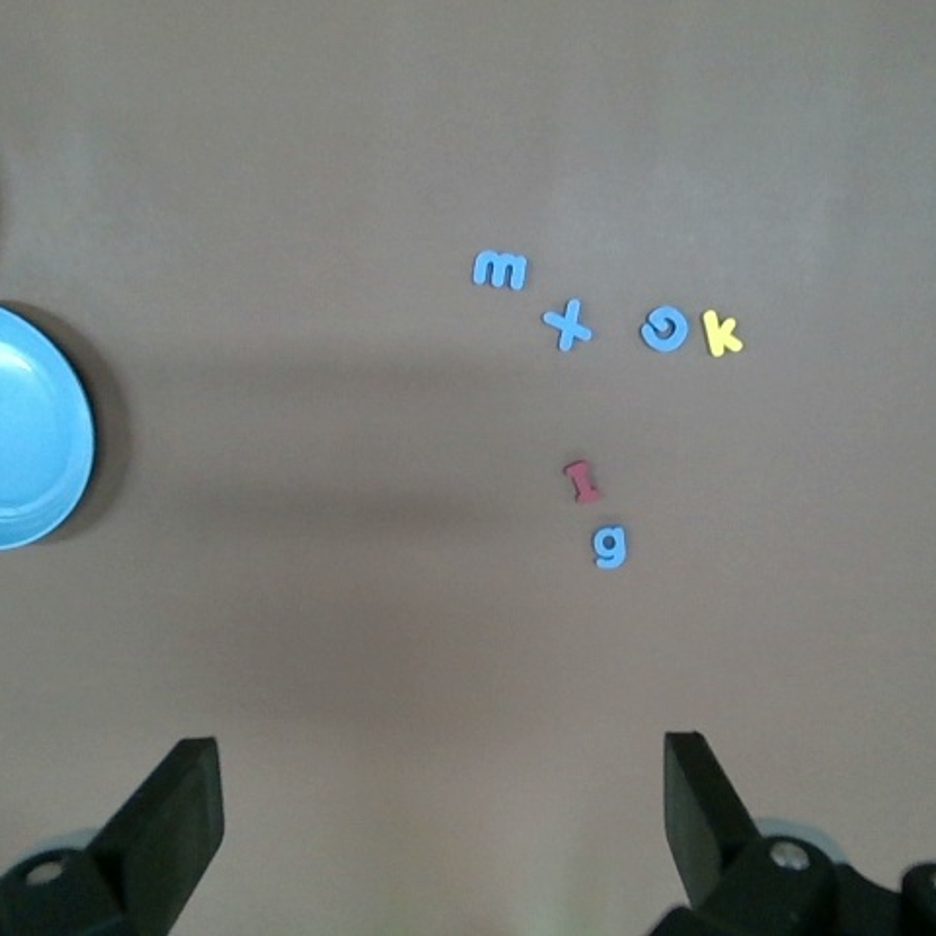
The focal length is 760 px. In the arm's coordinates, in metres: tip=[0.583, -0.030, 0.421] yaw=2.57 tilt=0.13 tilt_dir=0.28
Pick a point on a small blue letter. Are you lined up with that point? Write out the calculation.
Small blue letter: at (665, 330)
Spot straight below the gripper: (521, 431)
Offset right in the image ≈ 0.107 m
Offset up in the image ≈ 0.076 m
Image right, in the arm's axes = (cos(yaw), sin(yaw)) = (cos(2.57), sin(2.57)) = (-0.841, 0.541)
Image up, in the arm's axes = (-sin(yaw), cos(yaw)) = (-0.541, -0.841)
Move = offset right * image right + offset up * image up = 0.107 * (-0.841, 0.541) + 0.076 * (-0.541, -0.841) = (-0.131, -0.006) m
New position = tip + move = (0.583, -0.030) + (-0.131, -0.006) = (0.452, -0.036) m
Distance to move = sqrt((-0.131)^2 + (-0.006)^2) = 0.131 m
Lined up (within 0.02 m)? 0.131 >= 0.02, so no
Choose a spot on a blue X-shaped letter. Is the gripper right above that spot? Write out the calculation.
Blue X-shaped letter: at (570, 326)
Spot straight below the gripper: (521, 431)
Offset right in the image ≈ 0.037 m
Offset up in the image ≈ 0.079 m
Image right, in the arm's axes = (cos(yaw), sin(yaw)) = (cos(2.57), sin(2.57)) = (-0.841, 0.541)
Image up, in the arm's axes = (-sin(yaw), cos(yaw)) = (-0.541, -0.841)
Move = offset right * image right + offset up * image up = 0.037 * (-0.841, 0.541) + 0.079 * (-0.541, -0.841) = (-0.074, -0.046) m
New position = tip + move = (0.583, -0.030) + (-0.074, -0.046) = (0.509, -0.076) m
Distance to move = sqrt((-0.074)^2 + (-0.046)^2) = 0.087 m
Lined up (within 0.02 m)? 0.087 >= 0.02, so no
